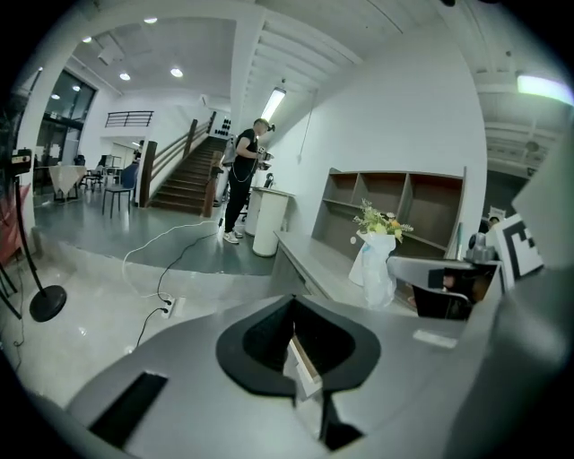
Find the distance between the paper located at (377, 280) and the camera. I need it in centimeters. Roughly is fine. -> Around 16 cm.
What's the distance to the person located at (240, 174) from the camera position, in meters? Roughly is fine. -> Estimated at 1.44 m.
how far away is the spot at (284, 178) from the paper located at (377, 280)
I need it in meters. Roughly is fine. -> Approximately 2.30 m.
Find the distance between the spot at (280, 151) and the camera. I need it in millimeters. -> Close to 2738 mm.
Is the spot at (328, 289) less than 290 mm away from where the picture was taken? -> no
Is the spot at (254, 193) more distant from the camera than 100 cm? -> yes
